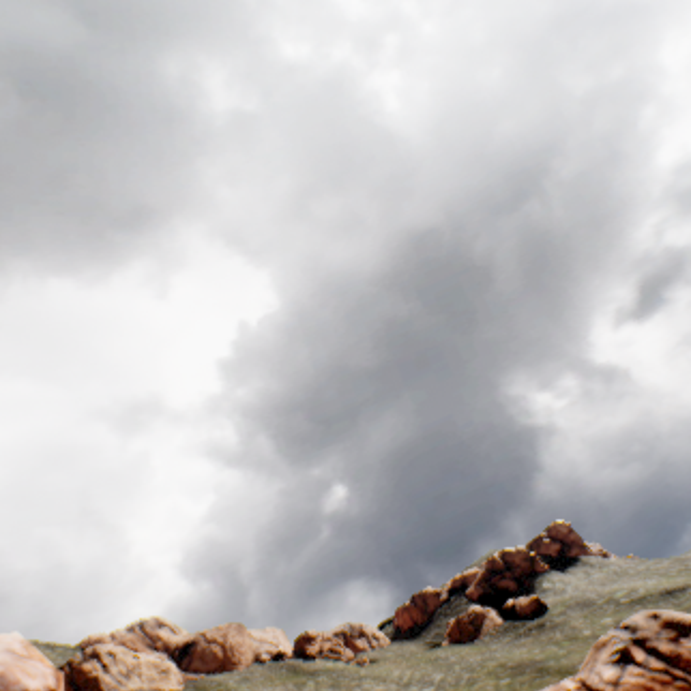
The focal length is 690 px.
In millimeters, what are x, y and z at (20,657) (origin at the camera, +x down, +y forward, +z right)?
(5516, 13295, -5827)

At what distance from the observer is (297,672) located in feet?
262

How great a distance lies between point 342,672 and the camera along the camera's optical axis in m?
77.8

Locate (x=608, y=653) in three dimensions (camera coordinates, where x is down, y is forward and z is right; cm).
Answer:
(1809, 4307, 1588)

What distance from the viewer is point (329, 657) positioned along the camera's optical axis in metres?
84.3

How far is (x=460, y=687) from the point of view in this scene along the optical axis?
6651 cm

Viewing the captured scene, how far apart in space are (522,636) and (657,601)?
48.5ft

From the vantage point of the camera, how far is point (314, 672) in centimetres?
7901

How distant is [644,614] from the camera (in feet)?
151

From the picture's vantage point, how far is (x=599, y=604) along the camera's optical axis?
80544 millimetres

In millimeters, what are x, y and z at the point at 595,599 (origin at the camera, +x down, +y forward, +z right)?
(28789, 82580, 29206)

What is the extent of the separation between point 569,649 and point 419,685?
14885 mm

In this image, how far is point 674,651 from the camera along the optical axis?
40.7 metres

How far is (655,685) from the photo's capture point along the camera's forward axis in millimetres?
39105
